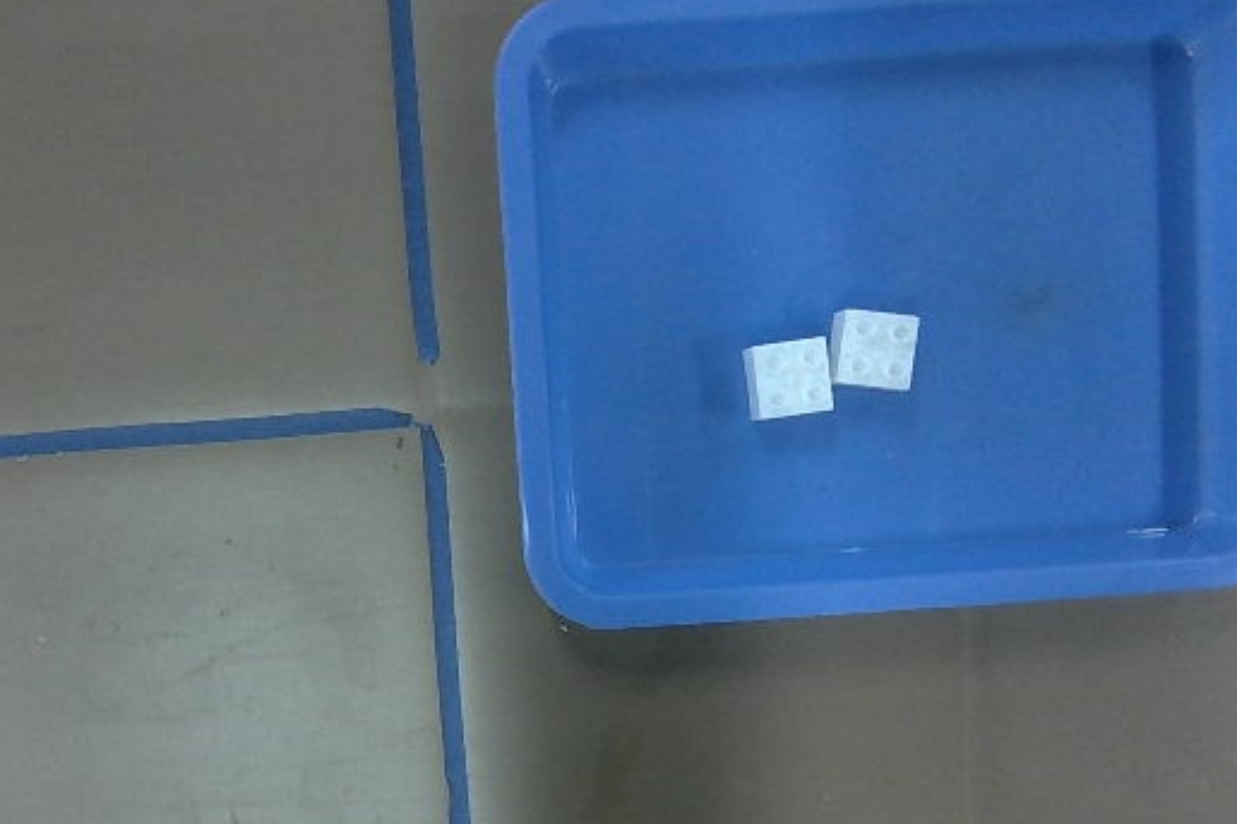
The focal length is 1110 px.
I'd like the distance from the camera to the white block at pixel (789, 371). Around 48 cm
The white block at pixel (789, 371) width? Around 4 cm
